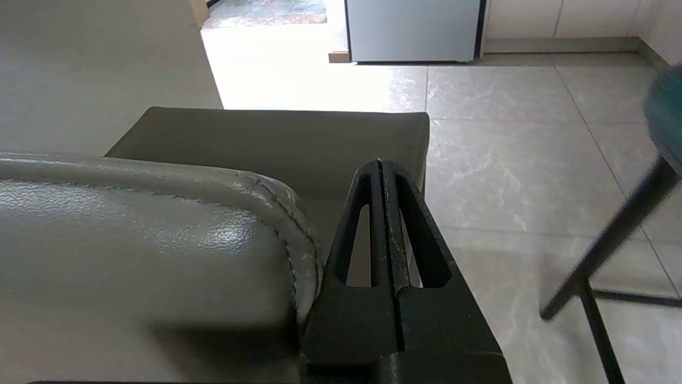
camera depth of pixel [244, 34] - 2.44 m
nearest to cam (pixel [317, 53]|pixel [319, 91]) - pixel [319, 91]
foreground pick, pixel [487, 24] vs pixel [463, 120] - pixel [463, 120]
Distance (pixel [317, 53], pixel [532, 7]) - 1.12 m
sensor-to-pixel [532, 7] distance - 1.79 m
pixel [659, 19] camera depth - 1.68 m
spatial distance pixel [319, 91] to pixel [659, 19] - 1.60 m
